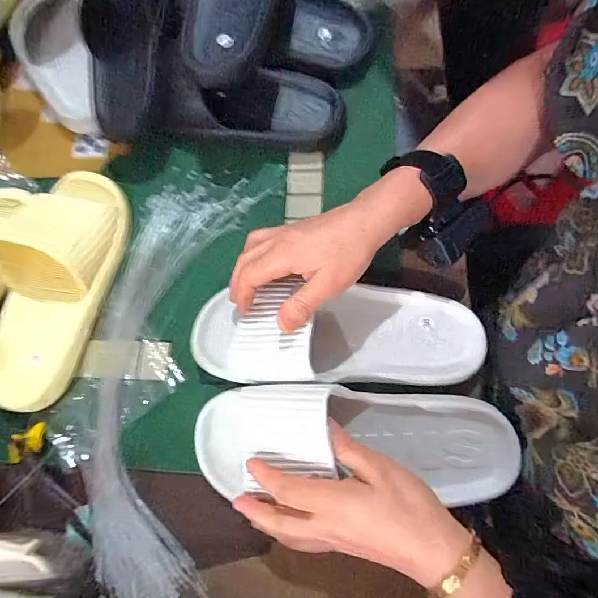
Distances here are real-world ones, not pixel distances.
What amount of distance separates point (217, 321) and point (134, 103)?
305 mm

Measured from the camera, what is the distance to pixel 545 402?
303 millimetres

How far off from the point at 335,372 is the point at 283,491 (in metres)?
0.108

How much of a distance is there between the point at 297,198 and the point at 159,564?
0.379 m

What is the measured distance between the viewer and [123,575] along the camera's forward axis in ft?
1.078

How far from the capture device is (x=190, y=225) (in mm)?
425

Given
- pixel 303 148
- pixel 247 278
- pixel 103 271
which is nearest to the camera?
pixel 247 278

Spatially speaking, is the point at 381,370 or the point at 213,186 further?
the point at 213,186

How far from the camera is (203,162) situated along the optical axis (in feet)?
1.487

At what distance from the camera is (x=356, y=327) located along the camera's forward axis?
365mm

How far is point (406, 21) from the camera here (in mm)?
495

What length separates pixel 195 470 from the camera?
355mm

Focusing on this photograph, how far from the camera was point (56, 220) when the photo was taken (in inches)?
15.53

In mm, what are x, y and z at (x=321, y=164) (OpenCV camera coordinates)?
(26, -155, 443)

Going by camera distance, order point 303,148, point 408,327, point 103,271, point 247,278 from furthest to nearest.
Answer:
1. point 303,148
2. point 103,271
3. point 408,327
4. point 247,278

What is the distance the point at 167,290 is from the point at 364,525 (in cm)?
28.7

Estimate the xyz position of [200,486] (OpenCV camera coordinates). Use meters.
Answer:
(-0.091, 0.172, 0.354)

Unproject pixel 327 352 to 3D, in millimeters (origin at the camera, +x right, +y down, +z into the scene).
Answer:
(26, 49, 353)

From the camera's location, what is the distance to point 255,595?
32.4 cm

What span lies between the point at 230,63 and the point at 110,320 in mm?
315

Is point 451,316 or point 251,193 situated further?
point 251,193

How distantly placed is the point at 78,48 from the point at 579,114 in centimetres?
55.2

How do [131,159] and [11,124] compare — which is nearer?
[131,159]
